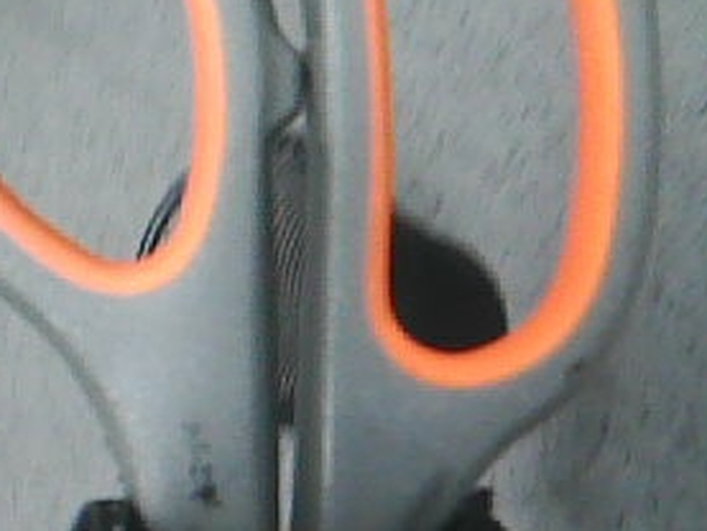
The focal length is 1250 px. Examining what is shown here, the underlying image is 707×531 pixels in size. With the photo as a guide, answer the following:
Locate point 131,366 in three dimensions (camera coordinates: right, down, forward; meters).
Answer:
(-0.018, 0.008, 0.102)

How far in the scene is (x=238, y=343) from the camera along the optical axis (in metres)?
0.10

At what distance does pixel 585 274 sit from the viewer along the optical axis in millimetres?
104

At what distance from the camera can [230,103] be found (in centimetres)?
10.2

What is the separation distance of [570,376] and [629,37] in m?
0.03

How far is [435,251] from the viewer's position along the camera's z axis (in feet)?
1.44

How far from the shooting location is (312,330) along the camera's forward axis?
103 millimetres

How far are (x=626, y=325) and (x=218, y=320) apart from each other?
0.32m

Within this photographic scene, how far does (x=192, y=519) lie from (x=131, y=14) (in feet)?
1.60

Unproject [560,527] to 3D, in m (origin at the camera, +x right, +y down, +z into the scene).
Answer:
(0.064, 0.081, 0.394)

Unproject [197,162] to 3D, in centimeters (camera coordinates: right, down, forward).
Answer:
(-1.3, -0.9, 10.3)

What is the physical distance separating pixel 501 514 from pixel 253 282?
0.32 meters

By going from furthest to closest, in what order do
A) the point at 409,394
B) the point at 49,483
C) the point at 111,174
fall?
1. the point at 111,174
2. the point at 49,483
3. the point at 409,394

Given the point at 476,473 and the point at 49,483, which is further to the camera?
the point at 49,483

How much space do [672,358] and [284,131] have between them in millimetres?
307

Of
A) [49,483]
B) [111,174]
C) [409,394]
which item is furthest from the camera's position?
[111,174]

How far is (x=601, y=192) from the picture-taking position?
0.10 meters

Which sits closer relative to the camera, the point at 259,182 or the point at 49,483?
the point at 259,182

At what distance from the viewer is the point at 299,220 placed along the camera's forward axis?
0.11m

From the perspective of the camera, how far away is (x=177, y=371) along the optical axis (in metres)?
0.10

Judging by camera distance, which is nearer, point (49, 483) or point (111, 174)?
point (49, 483)

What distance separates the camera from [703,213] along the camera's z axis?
401 mm
